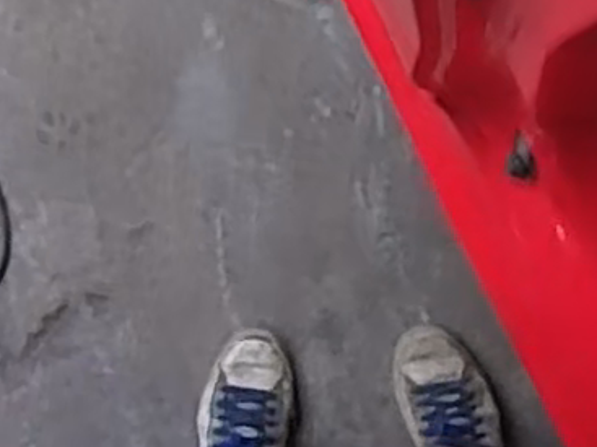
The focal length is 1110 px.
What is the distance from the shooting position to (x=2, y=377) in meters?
1.384

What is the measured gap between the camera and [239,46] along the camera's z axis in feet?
4.419

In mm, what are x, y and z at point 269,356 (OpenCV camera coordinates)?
(-33, 158, 1306)

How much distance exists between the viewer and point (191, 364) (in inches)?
53.70

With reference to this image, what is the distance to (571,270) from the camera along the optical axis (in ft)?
2.303

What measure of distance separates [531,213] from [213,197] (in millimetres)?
690

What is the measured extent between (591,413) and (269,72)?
725 millimetres

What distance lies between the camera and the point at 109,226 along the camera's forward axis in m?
1.345

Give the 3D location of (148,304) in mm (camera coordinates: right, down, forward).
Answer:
(-179, 100, 1359)

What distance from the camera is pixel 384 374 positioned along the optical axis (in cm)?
132.6

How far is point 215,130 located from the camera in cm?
135.1

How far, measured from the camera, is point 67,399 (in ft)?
4.500

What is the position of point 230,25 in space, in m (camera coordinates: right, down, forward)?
(-0.079, -0.234, 1.351)

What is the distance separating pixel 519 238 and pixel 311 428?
676 millimetres

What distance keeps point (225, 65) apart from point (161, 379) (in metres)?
0.387

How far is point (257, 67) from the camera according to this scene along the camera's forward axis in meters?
1.343

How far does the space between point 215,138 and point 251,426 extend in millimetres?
346
